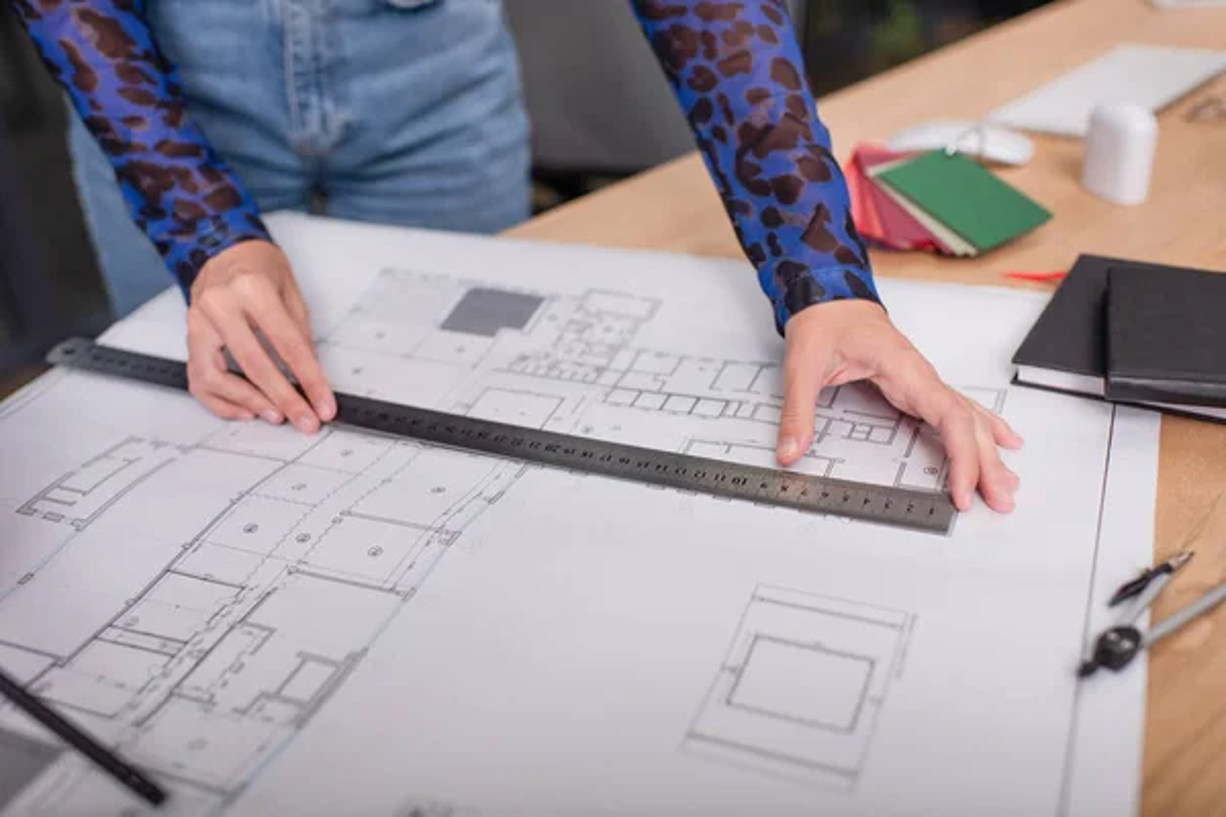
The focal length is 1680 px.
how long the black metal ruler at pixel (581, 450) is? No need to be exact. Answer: 47cm
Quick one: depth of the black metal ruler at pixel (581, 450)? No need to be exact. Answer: 87cm
